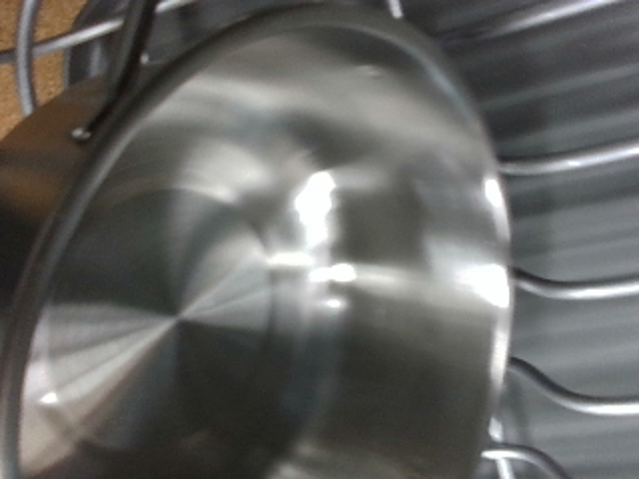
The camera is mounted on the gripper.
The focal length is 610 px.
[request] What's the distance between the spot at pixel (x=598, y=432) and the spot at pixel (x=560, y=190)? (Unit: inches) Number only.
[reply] 3.3
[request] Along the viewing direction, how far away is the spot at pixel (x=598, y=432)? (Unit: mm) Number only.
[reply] 203
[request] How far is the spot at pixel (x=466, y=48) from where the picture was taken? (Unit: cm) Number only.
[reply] 17.3
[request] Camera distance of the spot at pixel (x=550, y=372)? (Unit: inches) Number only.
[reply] 7.9
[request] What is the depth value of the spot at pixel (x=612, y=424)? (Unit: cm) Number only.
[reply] 20.1
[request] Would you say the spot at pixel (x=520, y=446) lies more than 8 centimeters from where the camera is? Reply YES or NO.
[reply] YES.
